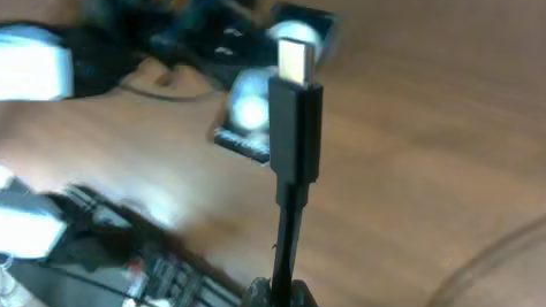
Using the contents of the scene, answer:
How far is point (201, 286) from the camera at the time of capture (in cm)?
49.9

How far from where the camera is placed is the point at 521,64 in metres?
0.41

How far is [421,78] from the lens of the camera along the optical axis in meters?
0.46

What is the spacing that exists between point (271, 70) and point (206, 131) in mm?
250

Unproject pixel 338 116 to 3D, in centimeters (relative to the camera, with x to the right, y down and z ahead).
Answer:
(8.6, -4.9, 49.6)

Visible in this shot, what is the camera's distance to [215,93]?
0.60 m

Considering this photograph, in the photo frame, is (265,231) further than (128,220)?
No

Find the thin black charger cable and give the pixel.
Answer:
[288,220]

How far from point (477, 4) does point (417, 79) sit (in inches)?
4.61

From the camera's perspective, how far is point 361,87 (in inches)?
19.34

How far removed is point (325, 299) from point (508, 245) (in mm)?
208

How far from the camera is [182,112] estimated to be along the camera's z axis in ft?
2.05

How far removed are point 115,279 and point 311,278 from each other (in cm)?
32.1

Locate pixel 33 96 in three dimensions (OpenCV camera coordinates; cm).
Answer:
(-22.2, -5.3, 35.2)

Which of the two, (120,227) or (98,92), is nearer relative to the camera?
(98,92)

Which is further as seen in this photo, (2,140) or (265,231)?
(2,140)

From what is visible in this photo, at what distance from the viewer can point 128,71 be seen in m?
0.40

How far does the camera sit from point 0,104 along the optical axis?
867mm
